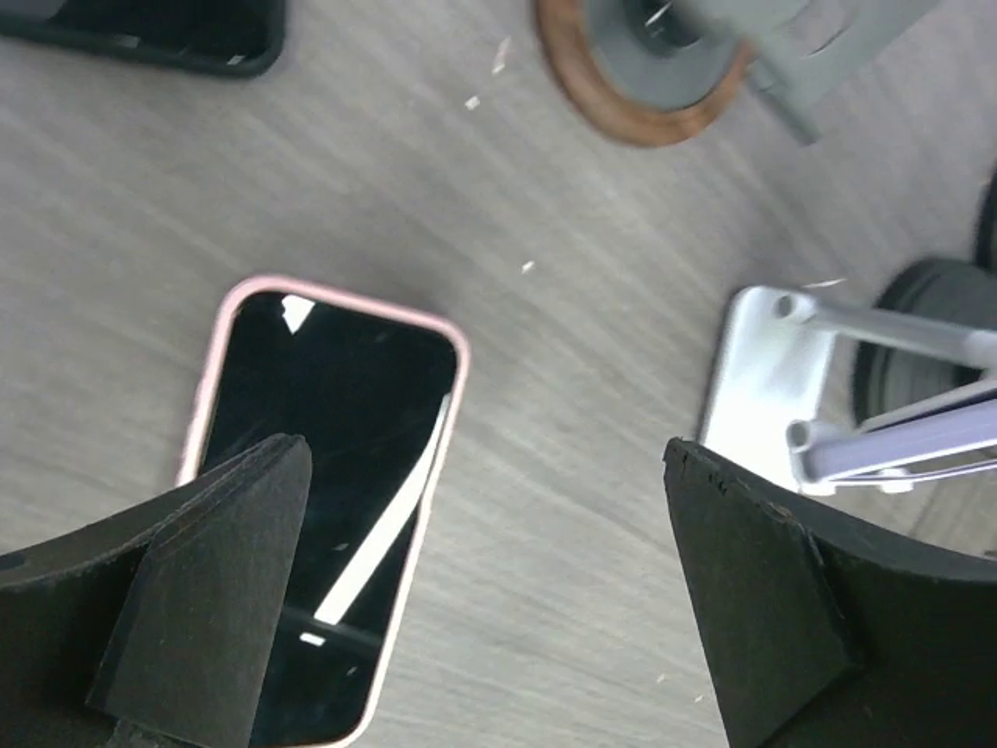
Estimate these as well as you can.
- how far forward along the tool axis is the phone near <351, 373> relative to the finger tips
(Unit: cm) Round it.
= 4
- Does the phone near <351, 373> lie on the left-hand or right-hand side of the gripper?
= left
